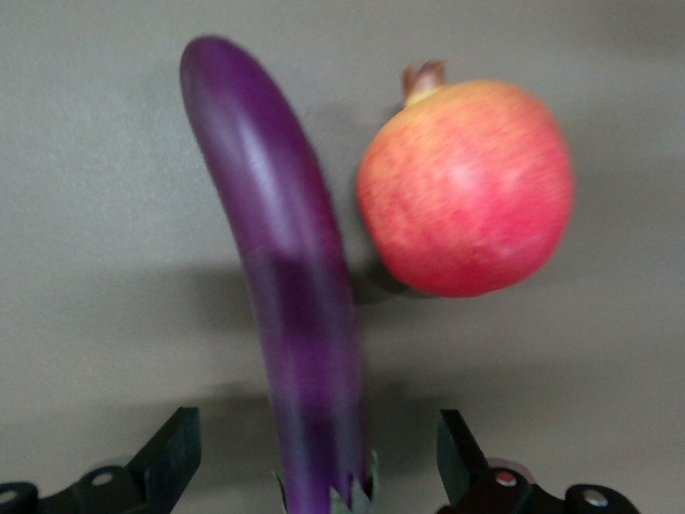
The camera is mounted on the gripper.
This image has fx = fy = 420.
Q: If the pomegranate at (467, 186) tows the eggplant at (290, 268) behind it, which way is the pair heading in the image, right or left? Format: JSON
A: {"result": "right"}
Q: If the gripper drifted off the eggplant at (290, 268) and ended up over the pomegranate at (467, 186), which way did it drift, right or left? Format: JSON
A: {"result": "right"}
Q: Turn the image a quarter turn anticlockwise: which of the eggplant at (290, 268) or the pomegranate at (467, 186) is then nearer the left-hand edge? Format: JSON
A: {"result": "the pomegranate"}
